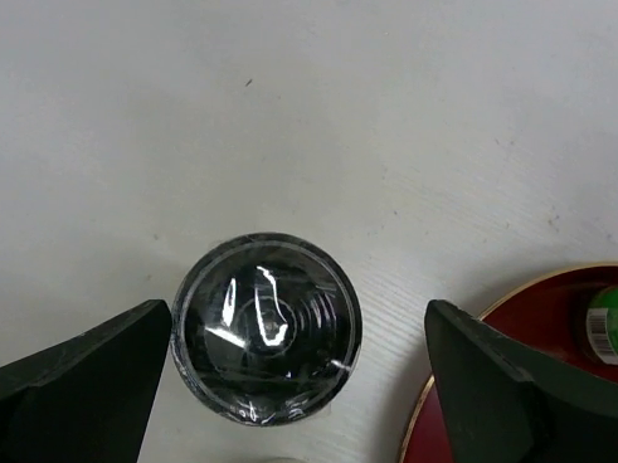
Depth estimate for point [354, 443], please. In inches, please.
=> 11.1 inches
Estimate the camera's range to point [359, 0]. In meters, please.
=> 0.337 meters
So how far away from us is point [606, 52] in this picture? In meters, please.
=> 0.360 meters
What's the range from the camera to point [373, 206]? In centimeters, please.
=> 31.1 centimeters
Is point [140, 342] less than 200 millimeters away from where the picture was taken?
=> yep
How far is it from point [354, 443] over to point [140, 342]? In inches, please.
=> 7.7 inches
